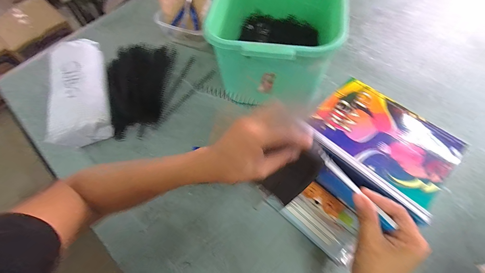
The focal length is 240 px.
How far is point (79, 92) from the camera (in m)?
0.51
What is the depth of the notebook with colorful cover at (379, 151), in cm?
39.2
